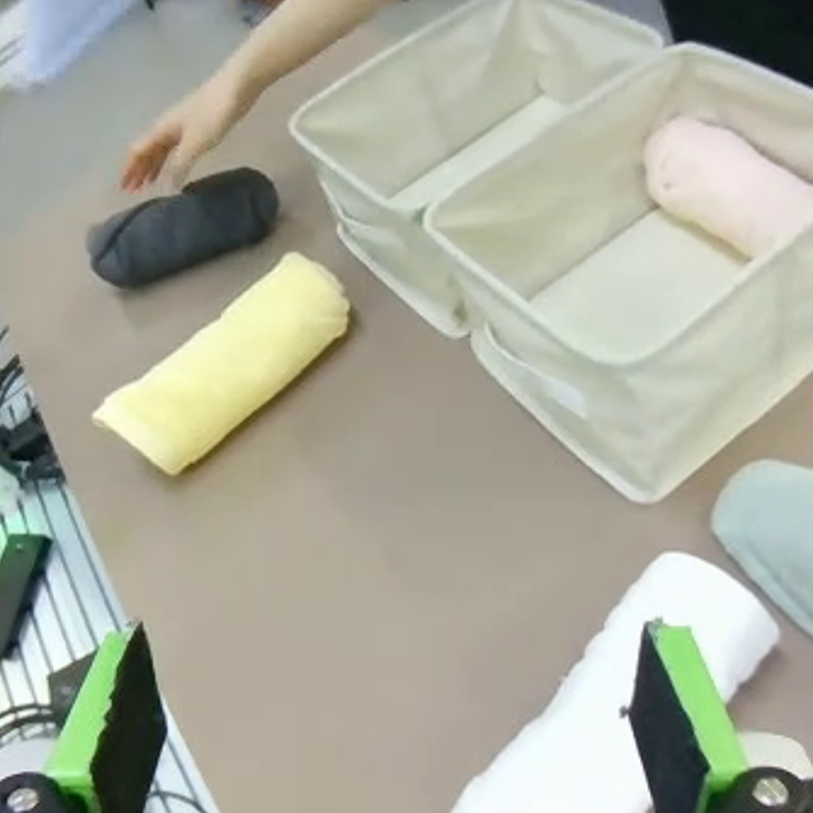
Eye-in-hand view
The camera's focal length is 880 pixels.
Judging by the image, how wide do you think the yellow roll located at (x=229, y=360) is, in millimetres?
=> roughly 82 millimeters
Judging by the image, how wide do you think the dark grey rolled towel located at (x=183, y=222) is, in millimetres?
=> roughly 79 millimeters
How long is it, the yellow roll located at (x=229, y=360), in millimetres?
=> roughly 217 millimeters
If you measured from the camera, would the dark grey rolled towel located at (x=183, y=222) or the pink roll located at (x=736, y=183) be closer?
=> the pink roll
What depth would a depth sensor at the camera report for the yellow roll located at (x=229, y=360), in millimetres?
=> roughly 712 millimeters
